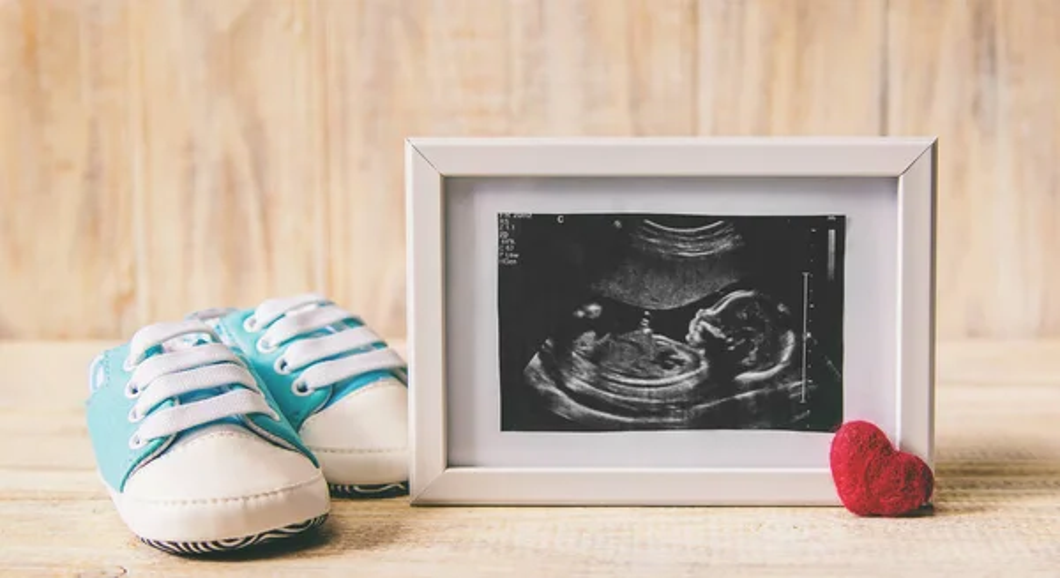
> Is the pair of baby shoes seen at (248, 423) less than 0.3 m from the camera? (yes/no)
No.
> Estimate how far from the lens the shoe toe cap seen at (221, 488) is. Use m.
It's about 0.515 m away.
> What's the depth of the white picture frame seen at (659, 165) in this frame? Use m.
Depth: 0.563 m.
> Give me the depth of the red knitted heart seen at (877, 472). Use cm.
Depth: 55.3 cm.
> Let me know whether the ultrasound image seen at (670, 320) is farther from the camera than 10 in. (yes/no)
Yes.
